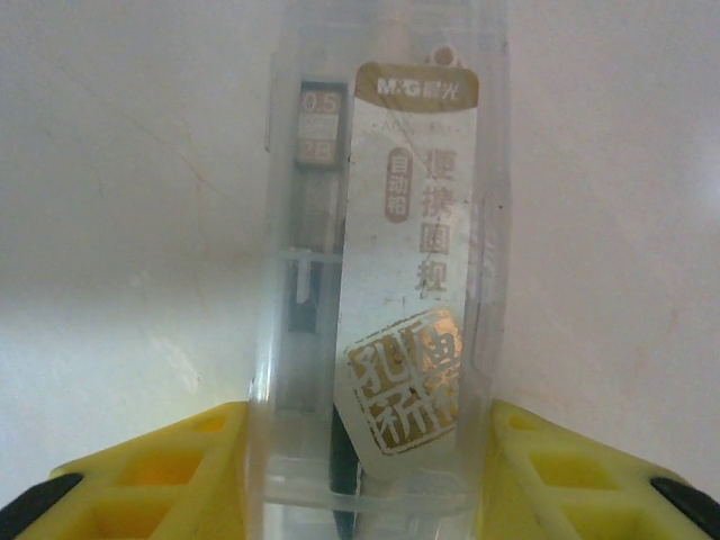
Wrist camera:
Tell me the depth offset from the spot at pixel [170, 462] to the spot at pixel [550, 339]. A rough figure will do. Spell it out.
Three centimetres.
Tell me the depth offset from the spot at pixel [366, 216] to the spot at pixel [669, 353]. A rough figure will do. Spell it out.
Two centimetres.
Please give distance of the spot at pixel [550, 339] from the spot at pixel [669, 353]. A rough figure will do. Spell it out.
Three centimetres.
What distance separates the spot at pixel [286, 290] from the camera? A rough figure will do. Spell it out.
Eight centimetres.
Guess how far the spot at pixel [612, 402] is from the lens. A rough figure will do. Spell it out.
Ten centimetres.
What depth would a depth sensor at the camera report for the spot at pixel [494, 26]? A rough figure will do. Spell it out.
Ten centimetres.
